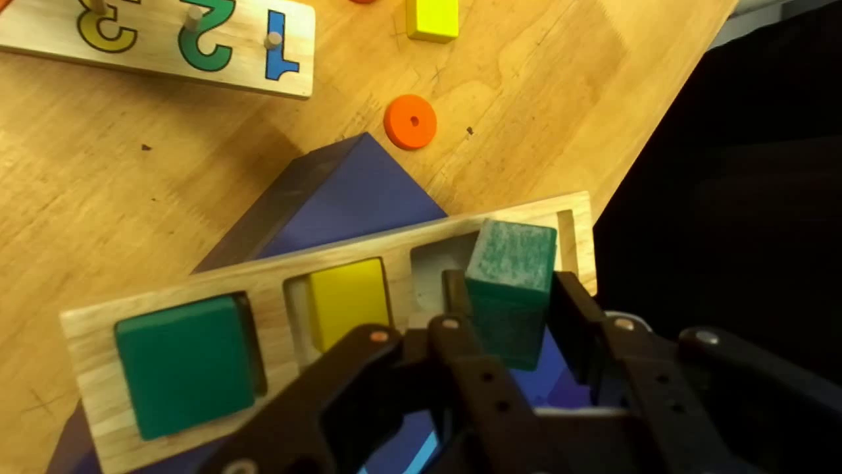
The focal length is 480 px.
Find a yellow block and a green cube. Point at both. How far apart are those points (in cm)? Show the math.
Yellow block: pixel (348, 299), depth ≈ 16.4 cm
Green cube: pixel (510, 263), depth ≈ 15.6 cm
Difference across the image ≈ 5.5 cm
Depth difference = 16.4 − 15.6 = 0.8 cm
Straight-line distance = √(difference across the image² + depth difference²) = √(5.5² + 0.8²) = 5.6 cm
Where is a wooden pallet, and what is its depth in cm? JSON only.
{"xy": [271, 329], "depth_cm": 15.3}
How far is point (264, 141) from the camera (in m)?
0.290
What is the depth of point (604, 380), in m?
0.119
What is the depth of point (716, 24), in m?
0.498
